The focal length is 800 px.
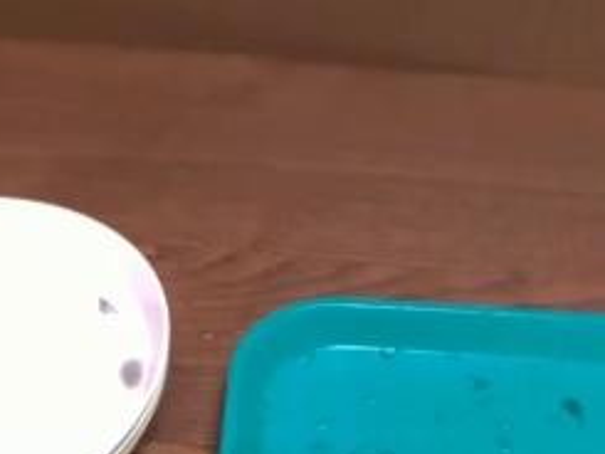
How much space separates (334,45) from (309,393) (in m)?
0.344

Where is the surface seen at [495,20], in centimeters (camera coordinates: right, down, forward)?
(14.0, -15.1, 58.1)

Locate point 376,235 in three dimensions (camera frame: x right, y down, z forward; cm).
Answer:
(3.8, 0.4, 42.3)

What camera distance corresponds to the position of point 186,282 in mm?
382

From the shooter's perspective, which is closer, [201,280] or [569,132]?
[201,280]

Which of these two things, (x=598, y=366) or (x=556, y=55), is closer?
(x=598, y=366)

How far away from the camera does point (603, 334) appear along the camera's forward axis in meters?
0.356

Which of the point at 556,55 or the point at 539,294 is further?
the point at 556,55

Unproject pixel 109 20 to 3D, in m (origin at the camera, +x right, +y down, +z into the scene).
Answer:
(-0.151, -0.161, 0.614)

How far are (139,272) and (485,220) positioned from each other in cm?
19.8

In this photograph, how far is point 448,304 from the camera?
357 millimetres

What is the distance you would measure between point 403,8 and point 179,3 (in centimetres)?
16.9

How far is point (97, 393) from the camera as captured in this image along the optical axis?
31.5 cm

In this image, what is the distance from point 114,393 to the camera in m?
0.313

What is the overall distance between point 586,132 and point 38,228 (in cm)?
36.2

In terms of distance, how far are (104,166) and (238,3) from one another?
0.649 ft

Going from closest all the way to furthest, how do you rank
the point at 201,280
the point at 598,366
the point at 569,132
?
1. the point at 598,366
2. the point at 201,280
3. the point at 569,132

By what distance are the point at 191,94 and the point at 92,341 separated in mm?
249

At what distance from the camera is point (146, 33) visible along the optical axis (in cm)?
61.5

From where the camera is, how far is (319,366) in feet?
1.117

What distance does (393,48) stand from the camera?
60.0 centimetres

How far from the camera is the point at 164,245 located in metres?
0.405

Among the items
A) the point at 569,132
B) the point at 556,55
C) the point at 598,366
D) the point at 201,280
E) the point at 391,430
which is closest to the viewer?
the point at 391,430
